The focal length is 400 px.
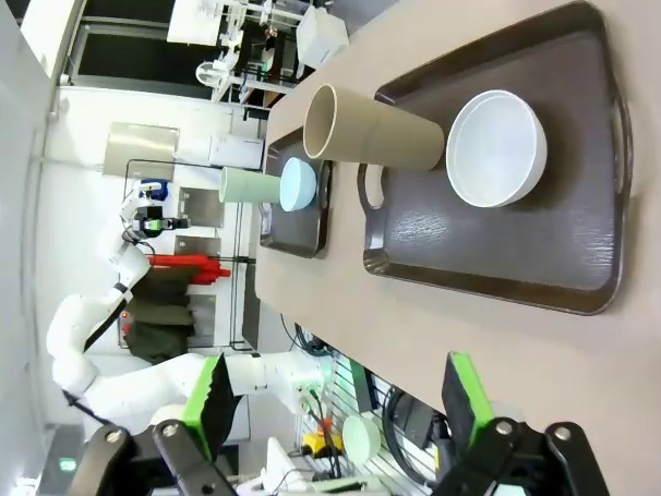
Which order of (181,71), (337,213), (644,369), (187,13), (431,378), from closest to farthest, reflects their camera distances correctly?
1. (644,369)
2. (431,378)
3. (337,213)
4. (187,13)
5. (181,71)

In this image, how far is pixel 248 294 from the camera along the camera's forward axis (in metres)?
4.507

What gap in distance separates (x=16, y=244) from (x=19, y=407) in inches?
66.54

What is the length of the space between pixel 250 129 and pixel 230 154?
0.423 m

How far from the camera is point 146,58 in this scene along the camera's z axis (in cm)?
386.8

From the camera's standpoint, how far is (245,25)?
2904 millimetres

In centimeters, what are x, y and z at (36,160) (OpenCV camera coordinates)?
(-306.9, -92.0, 327.0)

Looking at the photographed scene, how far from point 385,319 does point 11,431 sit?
4.204 meters

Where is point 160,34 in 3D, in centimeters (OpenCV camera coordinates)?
(-198.2, -251.3, 388.7)

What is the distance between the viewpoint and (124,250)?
1.039 metres

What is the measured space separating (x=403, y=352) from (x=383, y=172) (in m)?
0.270

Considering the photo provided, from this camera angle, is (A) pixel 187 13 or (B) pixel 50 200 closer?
(A) pixel 187 13

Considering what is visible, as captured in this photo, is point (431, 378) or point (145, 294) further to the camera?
point (145, 294)

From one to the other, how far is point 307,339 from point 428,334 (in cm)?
65.8

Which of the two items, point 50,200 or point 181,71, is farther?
point 181,71

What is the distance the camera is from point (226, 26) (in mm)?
2931

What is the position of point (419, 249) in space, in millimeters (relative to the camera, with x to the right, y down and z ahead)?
(118, 1, 516)

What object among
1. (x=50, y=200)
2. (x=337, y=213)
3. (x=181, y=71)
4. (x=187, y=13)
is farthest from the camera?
(x=181, y=71)

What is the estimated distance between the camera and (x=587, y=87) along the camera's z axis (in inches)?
11.55

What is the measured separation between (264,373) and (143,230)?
0.517 m

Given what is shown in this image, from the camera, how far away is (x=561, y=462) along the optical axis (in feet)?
0.252

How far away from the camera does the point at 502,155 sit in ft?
1.250

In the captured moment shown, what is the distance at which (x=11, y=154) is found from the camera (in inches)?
106.47
